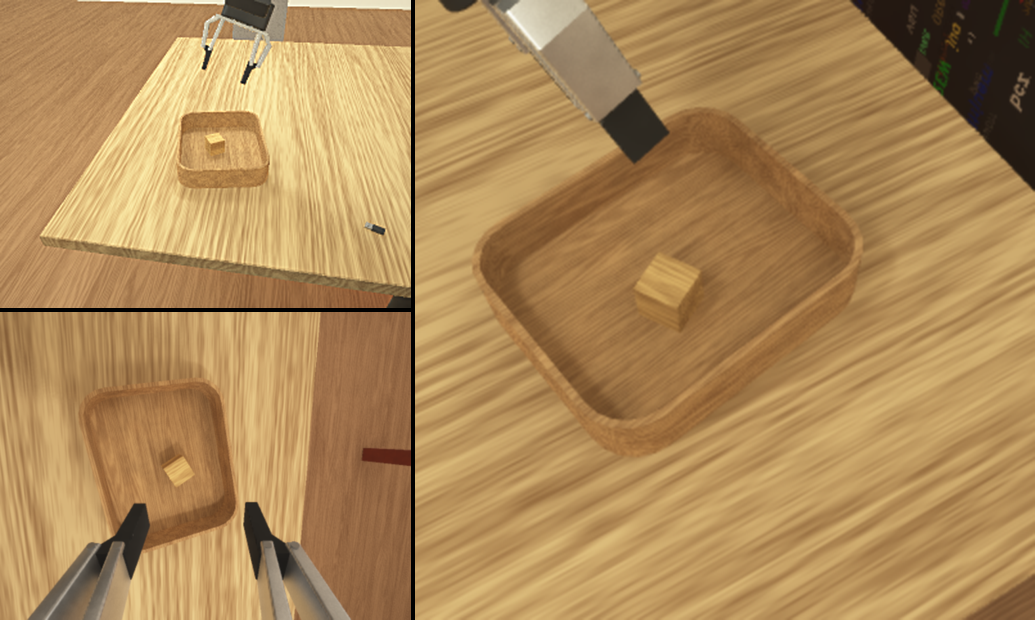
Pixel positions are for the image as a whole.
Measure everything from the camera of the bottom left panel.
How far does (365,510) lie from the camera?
5.547 ft

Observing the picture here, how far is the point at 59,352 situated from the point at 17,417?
101mm

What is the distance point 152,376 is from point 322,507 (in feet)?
5.297

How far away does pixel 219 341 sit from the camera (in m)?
0.329

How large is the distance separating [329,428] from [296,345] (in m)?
1.288

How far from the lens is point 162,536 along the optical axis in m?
0.317

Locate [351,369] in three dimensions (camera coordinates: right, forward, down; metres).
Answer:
(1.008, 1.445, -0.673)

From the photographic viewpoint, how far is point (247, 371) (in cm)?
35.1

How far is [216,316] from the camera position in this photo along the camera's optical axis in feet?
1.057

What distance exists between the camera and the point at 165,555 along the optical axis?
13.79 inches

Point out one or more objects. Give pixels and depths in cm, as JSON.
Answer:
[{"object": "cube", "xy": [177, 469], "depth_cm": 29.8}, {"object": "tray", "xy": [150, 440], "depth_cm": 31.3}]

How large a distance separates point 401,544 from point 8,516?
2693 millimetres

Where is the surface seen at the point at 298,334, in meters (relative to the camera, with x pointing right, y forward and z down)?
(0.166, 0.373, -0.236)

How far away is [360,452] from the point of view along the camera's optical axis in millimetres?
1583

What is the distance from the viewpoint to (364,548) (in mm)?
1754
